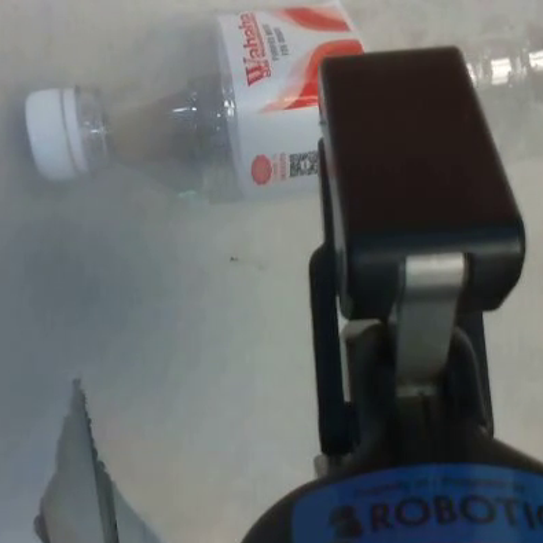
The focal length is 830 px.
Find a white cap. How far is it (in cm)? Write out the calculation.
Pixel: (51, 109)
Endpoints: (48, 90), (63, 181)
Span in pixels = √((63 − 48)² + (181 − 90)²) = 92 px
Physical span ≈ 3.2 cm
Distance from the camera = focal length × physical span / span in pixels = 830 × 3.2 / 92 = 28.9 cm
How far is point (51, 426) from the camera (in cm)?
44.2
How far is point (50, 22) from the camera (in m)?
0.314
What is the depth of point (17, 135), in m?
0.339
